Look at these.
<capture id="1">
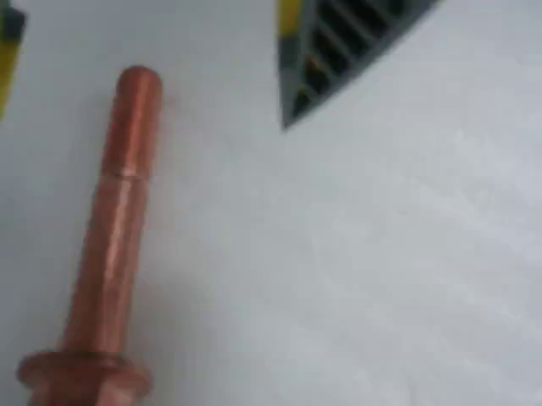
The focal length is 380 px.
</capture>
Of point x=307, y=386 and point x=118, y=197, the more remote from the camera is point x=307, y=386.
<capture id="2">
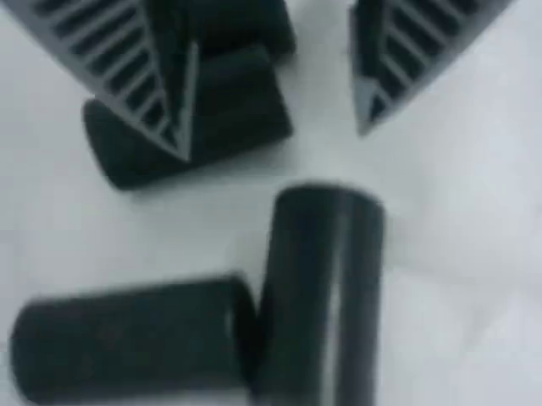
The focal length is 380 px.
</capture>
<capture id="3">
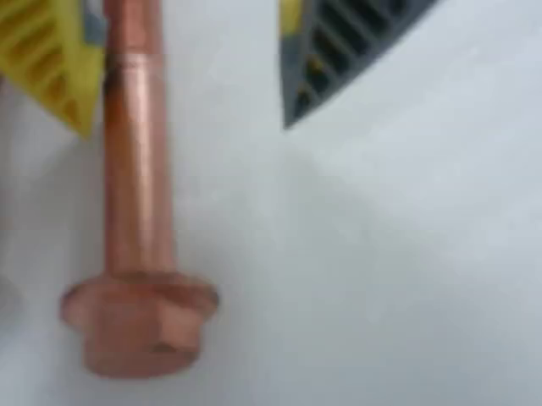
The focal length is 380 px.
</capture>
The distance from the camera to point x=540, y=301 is 134 millimetres.
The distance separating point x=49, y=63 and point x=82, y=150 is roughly 48 millimetres.
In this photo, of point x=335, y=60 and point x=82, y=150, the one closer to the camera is point x=335, y=60.
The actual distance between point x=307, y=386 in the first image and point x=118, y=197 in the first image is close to 137 millimetres.
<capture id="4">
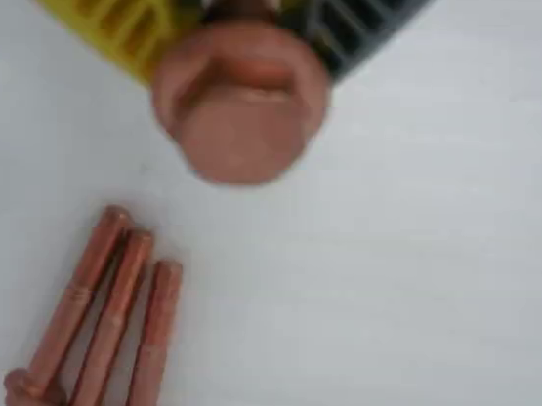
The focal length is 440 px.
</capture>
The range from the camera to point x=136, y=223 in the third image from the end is 152 millimetres.
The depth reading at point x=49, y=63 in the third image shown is 86 millimetres.
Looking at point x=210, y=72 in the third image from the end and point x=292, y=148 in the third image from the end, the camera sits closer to point x=210, y=72 in the third image from the end.
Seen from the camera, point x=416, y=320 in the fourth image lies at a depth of 219 millimetres.
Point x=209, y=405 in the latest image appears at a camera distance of 210 millimetres.
